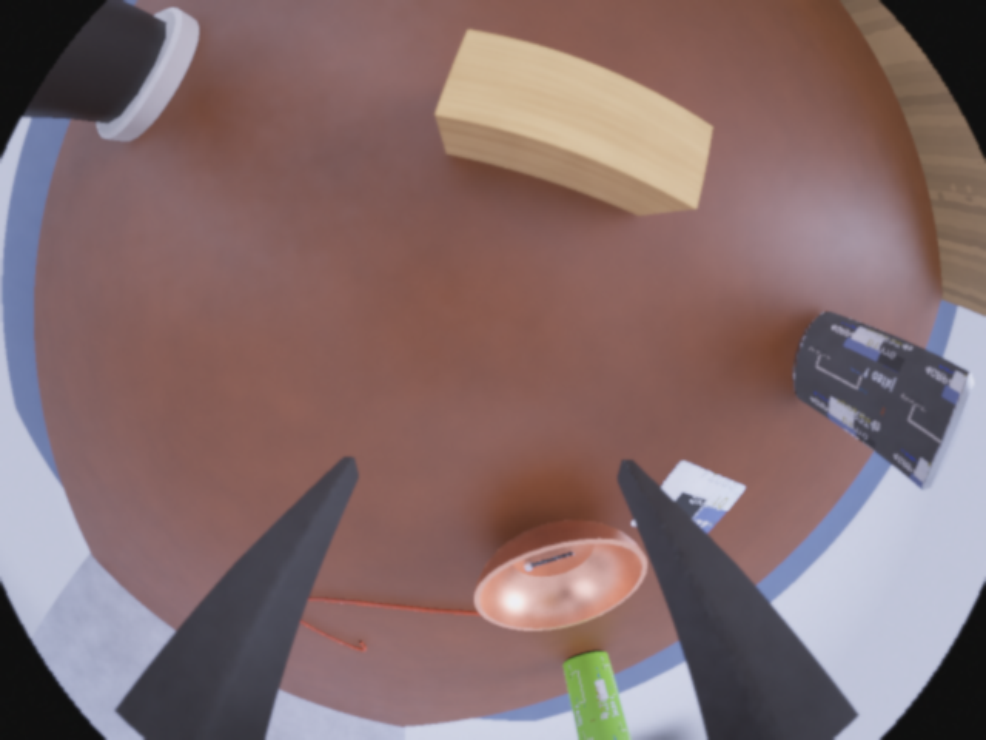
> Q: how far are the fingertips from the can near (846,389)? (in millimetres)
196 millimetres.
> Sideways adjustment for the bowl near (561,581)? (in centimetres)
4.9 centimetres to the right.
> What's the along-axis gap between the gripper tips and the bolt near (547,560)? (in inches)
1.4 inches.
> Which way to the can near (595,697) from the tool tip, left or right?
Right.
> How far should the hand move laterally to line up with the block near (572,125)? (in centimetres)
2.4 centimetres to the right.
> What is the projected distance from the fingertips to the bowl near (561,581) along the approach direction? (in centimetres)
3.5 centimetres.
